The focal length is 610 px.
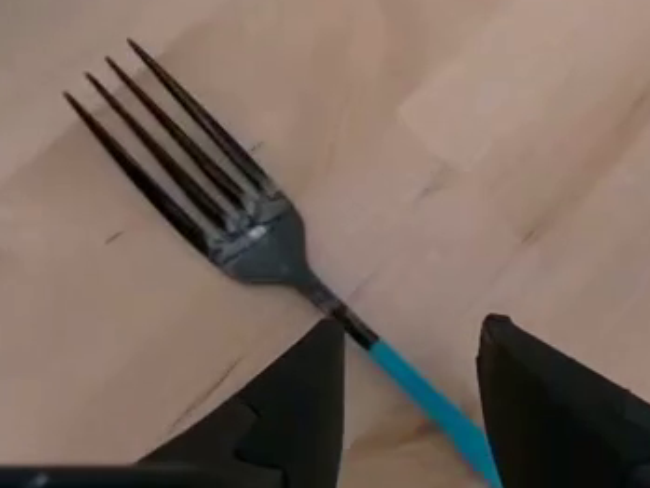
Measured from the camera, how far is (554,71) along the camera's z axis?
0.466 ft

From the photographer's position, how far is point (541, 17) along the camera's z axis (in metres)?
0.144

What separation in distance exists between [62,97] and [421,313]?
9.1 centimetres

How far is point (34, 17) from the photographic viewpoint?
13.6 centimetres

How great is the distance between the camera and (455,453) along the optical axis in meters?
0.126

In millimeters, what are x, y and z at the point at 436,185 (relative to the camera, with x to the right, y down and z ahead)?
(26, -13, 136)

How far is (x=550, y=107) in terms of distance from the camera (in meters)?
0.141

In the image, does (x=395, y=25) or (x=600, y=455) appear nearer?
(x=600, y=455)

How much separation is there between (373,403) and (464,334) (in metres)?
0.025

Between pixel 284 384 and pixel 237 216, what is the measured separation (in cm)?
5.6

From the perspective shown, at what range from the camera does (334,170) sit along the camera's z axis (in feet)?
0.442

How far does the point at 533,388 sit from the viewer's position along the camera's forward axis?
0.080 m

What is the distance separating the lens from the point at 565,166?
0.454ft

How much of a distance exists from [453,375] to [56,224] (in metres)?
0.090

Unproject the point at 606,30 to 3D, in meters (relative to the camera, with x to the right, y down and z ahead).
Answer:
(0.070, -0.053, 0.145)

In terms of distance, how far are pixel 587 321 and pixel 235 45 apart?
10.1 centimetres

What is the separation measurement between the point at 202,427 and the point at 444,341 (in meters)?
0.075

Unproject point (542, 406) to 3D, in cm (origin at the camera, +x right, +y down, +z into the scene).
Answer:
(2.8, 2.1, 7.7)

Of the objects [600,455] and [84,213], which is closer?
[600,455]

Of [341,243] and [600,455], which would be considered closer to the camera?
[600,455]

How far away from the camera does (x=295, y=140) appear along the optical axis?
135mm
